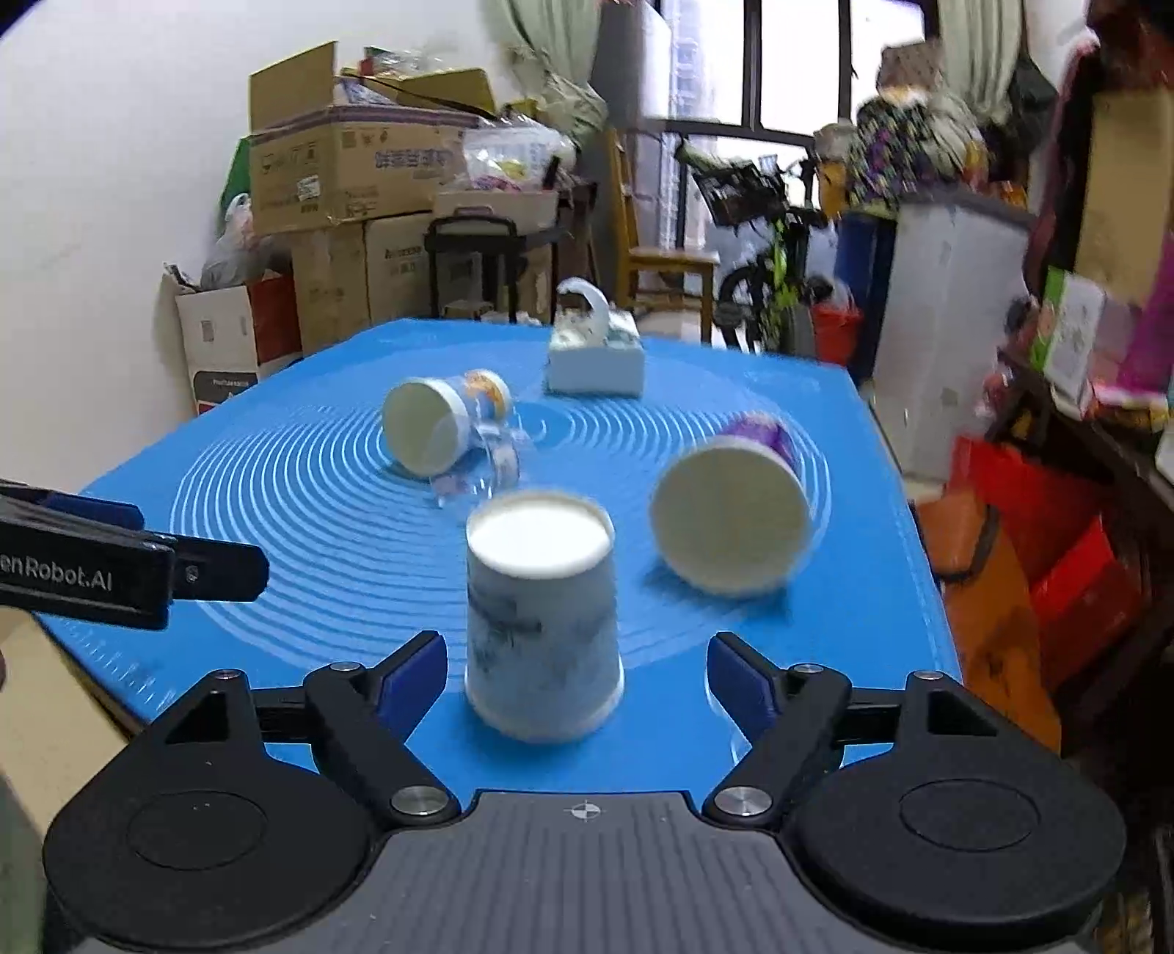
**Question:** Please work out how wide the tissue box is.
**Answer:** About 3.4 inches across.

**Question:** Between the purple cup at 733,505 and the yellow-printed cup at 432,431, how far is it?
**Answer:** About 8.2 inches apart.

**Question:** What is the distance between the camera and the yellow-printed cup at 432,431?
**Answer:** Somewhere near 14.2 inches.

**Question:** Checking: how far is the blue mat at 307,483 from my camera right now?
**Answer:** 14.6 inches from the camera.

